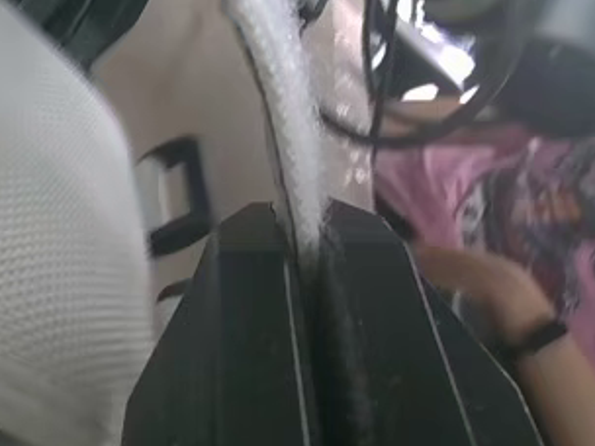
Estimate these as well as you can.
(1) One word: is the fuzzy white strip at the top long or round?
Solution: Long
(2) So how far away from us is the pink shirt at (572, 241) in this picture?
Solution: Approx. 34.3 inches.
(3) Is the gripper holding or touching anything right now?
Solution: Yes, a fuzzy white cord-like strip is between its dark fingers.
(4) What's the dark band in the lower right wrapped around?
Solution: a person's wrist
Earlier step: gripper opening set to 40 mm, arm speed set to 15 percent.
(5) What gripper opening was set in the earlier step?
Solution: 40 mm
